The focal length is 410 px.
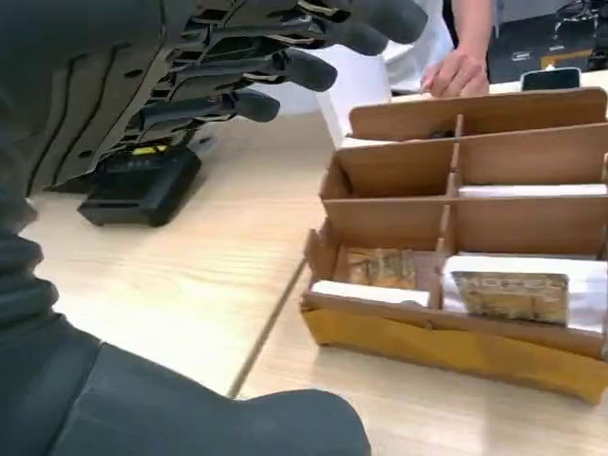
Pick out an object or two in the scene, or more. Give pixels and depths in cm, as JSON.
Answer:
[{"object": "box", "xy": [464, 352], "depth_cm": 26.2}]

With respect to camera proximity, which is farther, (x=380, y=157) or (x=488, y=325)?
(x=380, y=157)

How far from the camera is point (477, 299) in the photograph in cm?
22.2

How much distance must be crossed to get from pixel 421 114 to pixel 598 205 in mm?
136

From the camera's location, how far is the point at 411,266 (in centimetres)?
31.1

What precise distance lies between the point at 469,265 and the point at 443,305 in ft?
0.187

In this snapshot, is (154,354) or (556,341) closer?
(556,341)

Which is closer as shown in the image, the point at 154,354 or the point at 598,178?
the point at 598,178

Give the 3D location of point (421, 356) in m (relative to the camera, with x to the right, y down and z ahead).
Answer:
(0.083, 0.091, 0.288)

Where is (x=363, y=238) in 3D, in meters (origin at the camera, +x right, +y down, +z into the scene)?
(0.048, 0.009, 0.330)

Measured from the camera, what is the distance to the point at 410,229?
0.304 meters

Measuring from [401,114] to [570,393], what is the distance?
0.739 ft

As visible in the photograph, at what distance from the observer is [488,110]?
0.950 ft

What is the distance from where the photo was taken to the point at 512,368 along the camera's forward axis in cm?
25.2

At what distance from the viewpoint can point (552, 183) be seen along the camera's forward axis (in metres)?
0.279

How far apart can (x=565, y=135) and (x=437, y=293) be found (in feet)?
0.425

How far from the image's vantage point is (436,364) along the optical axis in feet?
0.946

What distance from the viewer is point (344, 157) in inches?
13.02
